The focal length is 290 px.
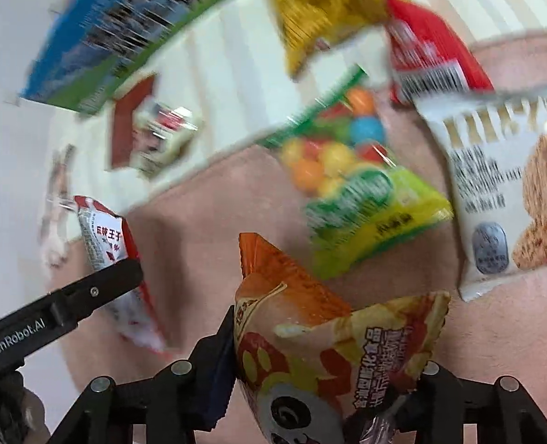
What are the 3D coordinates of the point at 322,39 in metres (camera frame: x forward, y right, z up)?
(0.176, 0.031, 0.134)

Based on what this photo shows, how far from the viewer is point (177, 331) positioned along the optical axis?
0.253 meters

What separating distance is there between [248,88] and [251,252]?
0.150m

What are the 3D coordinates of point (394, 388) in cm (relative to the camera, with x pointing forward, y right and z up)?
(5.5, 2.8, -4.0)

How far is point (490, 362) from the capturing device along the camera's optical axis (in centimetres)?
12.7

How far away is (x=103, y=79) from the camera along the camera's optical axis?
239 millimetres

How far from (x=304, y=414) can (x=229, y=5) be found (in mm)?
287

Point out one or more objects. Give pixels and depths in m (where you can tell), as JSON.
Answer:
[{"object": "white cookie packet", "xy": [523, 189], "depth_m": 0.112}, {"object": "green candy bag", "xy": [352, 185]}, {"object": "yellow bag", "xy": [329, 14]}, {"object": "red packet", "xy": [431, 51]}, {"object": "orange panda snack bag", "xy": [324, 365], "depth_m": 0.061}]

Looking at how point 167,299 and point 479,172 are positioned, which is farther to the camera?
point 167,299

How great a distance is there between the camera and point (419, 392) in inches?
2.49

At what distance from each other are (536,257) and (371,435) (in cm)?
13.8

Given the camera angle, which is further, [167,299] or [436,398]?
[167,299]

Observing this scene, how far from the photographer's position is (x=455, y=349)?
0.463ft

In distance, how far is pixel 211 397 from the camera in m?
0.066

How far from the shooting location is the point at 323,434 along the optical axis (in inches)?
2.41

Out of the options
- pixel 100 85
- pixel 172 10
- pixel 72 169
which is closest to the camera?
pixel 172 10

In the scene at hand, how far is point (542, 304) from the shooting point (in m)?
0.109

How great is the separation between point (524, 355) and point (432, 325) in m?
0.150
